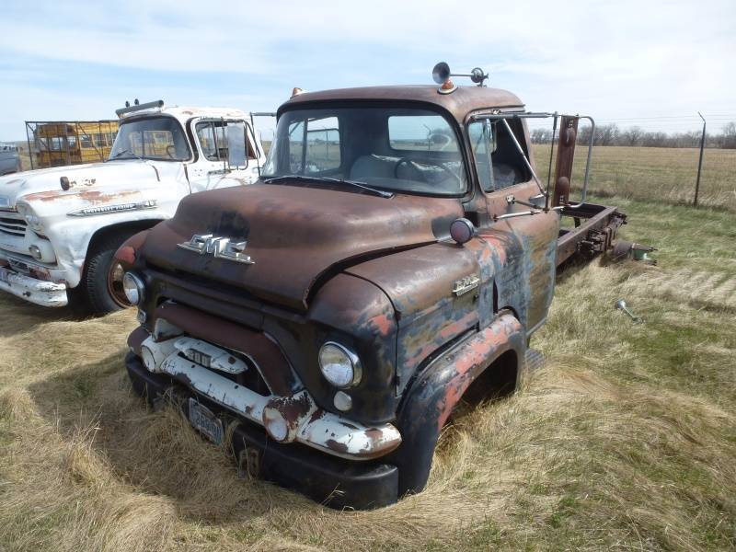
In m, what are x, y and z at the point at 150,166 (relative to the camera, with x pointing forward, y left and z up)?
(6.06, 2.45, 1.24)

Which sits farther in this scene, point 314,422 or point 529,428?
point 529,428

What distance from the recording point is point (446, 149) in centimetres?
331

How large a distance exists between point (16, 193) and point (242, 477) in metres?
4.29

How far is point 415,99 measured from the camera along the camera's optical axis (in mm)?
3334

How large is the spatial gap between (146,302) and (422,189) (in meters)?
1.77

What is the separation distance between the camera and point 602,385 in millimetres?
3963

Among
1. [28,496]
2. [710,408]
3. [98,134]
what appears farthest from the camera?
[98,134]

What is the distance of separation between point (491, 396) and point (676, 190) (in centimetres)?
1173

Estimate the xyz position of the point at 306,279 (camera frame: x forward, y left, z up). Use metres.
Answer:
(2.37, 0.27, -0.01)

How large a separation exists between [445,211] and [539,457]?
1493 mm

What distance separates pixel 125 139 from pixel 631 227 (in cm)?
861

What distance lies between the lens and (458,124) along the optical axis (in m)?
3.27

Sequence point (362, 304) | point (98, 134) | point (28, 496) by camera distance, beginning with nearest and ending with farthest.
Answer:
1. point (362, 304)
2. point (28, 496)
3. point (98, 134)

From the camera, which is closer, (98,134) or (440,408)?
(440,408)

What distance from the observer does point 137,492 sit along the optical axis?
9.13 feet

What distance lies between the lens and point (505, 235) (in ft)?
10.7

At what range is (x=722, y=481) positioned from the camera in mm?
2871

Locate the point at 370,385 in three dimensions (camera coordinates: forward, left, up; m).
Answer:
(2.25, -0.01, -0.46)

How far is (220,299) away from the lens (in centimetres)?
267

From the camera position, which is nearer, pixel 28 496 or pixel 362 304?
pixel 362 304

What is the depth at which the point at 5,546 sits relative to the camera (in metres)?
2.48

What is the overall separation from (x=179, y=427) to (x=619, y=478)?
2419 millimetres
